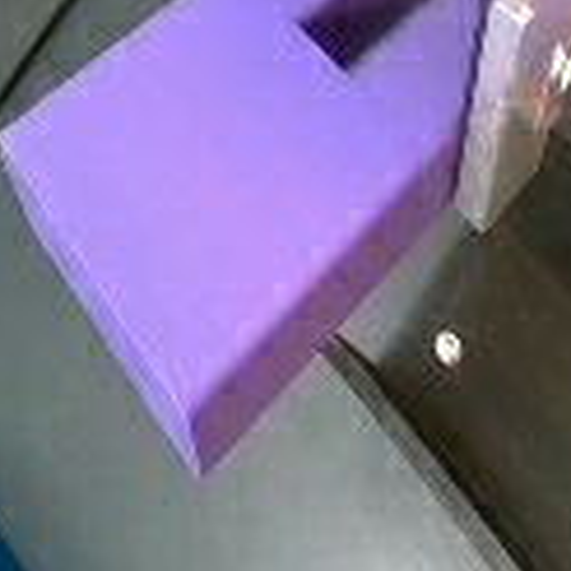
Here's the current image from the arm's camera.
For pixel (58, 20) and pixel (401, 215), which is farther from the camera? Pixel (58, 20).
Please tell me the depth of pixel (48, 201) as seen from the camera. 12.4 centimetres.
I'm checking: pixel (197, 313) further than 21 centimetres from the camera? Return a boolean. False
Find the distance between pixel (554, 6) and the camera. 10.9 centimetres.
